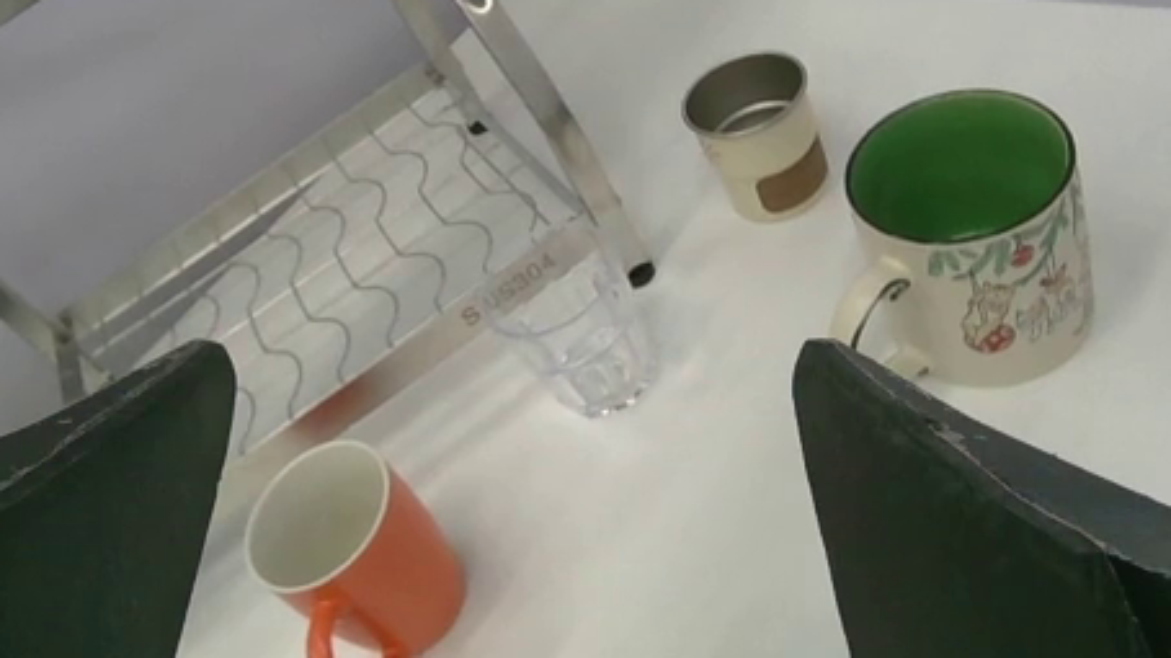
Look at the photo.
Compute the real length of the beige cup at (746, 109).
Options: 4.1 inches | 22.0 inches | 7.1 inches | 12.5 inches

4.1 inches

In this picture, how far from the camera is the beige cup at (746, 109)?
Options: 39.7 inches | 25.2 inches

25.2 inches

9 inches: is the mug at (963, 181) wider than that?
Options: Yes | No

No

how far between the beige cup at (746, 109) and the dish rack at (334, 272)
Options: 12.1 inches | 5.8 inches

12.1 inches

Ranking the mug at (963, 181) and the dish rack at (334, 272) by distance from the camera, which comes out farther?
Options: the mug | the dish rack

the dish rack

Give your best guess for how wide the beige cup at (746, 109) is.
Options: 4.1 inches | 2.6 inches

2.6 inches

